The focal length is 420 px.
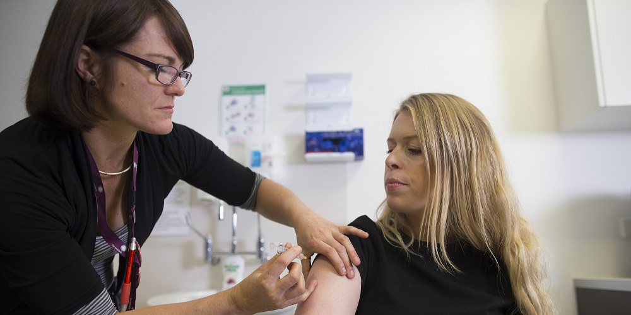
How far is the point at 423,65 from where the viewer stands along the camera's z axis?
2.18 metres

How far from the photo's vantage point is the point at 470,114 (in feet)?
3.78

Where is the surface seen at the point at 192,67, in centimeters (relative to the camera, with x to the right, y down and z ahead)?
(-68, -50, 230)

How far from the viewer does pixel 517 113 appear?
2.08m

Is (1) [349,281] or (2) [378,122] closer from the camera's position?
(1) [349,281]

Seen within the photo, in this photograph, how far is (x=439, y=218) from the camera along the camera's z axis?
3.52ft

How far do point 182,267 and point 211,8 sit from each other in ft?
4.69

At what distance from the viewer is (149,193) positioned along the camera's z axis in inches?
45.0

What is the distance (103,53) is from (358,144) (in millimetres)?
1343

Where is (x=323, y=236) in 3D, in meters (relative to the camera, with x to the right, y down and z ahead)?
(0.02, 0.20, 1.04)

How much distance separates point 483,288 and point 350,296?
33cm

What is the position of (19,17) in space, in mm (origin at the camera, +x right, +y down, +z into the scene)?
(-1775, -843, 2492)

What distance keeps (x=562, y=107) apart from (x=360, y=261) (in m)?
1.57

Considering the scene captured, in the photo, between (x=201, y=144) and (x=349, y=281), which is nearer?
(x=349, y=281)

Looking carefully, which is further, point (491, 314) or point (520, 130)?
point (520, 130)

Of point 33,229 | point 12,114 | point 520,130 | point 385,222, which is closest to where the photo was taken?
point 33,229

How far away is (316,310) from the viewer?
2.93 feet

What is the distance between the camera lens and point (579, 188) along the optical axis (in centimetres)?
199

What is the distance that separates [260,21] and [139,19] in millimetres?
1468

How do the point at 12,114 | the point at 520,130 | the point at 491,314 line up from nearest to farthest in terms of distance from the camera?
the point at 491,314 → the point at 520,130 → the point at 12,114

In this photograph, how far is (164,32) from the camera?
0.98 meters

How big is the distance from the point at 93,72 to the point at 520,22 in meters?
2.06

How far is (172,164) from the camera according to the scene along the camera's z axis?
1.23 metres
